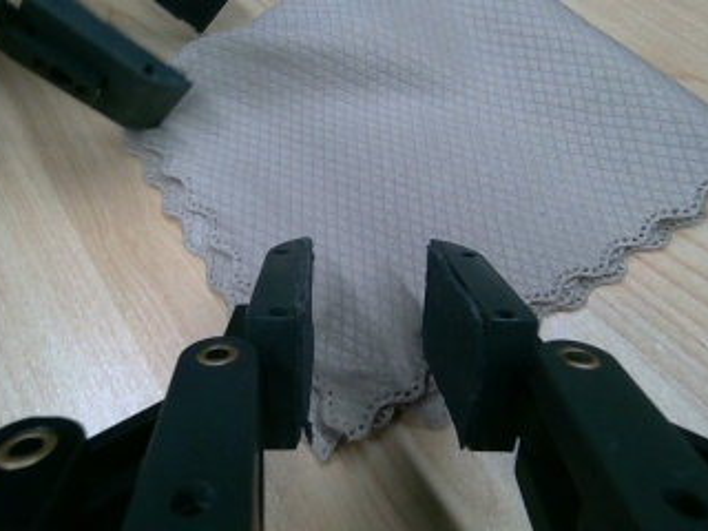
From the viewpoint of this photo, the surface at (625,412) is 6 centimeters away.
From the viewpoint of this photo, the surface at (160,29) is 17 centimeters away.
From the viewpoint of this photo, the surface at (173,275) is 12 centimeters away.
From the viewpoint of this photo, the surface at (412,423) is 10 centimeters away.
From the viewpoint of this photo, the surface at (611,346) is 11 centimeters away.
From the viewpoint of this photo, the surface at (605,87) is 14 centimeters away.
